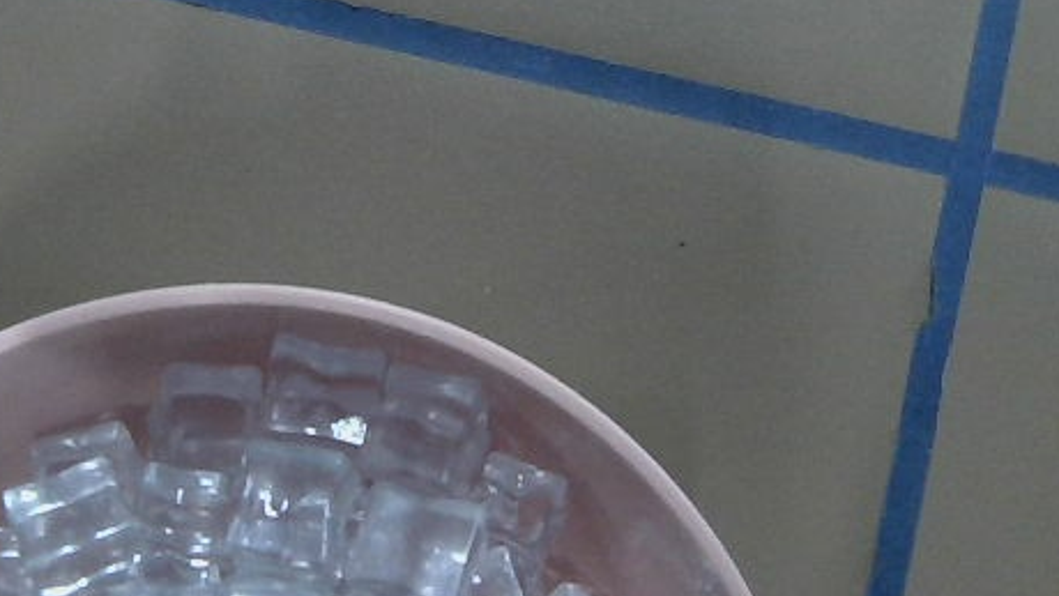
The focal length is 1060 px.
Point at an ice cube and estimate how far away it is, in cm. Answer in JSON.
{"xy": [323, 385], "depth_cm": 22.5}
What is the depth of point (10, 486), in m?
0.23
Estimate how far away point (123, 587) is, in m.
0.23
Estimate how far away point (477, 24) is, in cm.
28.8
